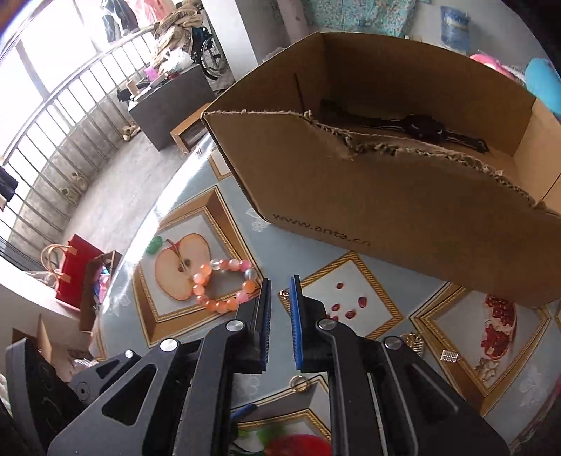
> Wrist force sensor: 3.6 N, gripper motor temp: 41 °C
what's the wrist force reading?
The wrist force sensor reads 3.6 N.
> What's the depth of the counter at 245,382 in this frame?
About 13.0 centimetres.
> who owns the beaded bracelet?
Can't tell from the photo who the bracelet belongs to.
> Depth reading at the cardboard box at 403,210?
Looks like 9.2 centimetres.
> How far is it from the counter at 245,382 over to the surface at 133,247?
Somewhere around 20.0 centimetres.
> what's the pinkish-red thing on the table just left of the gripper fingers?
a beaded bracelet
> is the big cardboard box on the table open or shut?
open at the top
